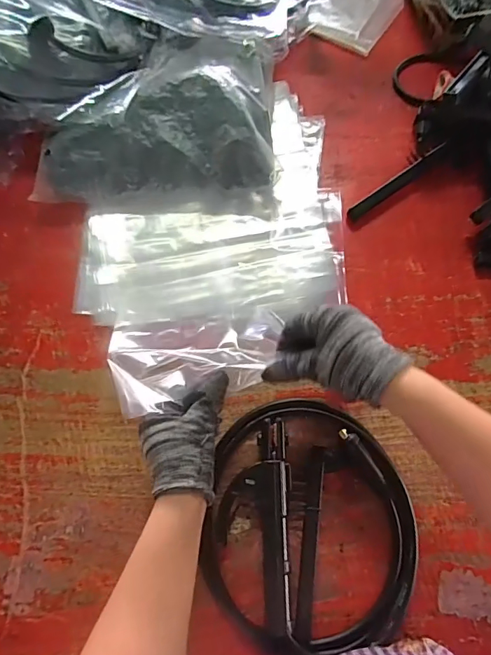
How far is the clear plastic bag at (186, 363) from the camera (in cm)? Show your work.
Endpoints: (108, 367), (276, 350)
Physical span ~ 16.3 cm
Span in the image = sqrt((276 - 108)**2 + (367 - 350)**2) = 169 px
Focal length ~ 450 px
Distance = focal length * physical span / span in the image = 450 * 16.3 / 169 = 43.4 cm
